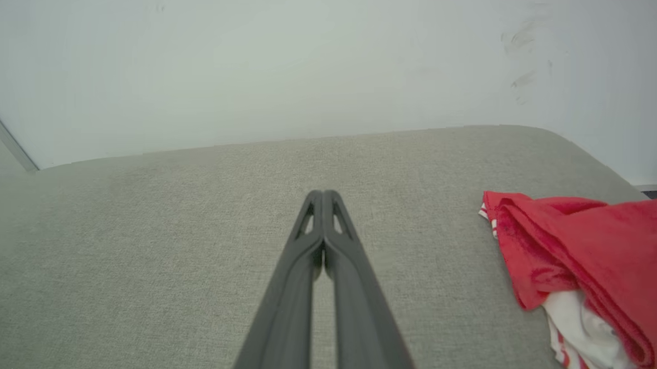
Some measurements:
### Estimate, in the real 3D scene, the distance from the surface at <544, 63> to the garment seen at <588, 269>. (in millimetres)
561

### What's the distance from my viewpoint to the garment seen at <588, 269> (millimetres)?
185

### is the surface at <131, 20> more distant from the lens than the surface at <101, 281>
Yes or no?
yes

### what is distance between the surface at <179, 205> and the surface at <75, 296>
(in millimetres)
142

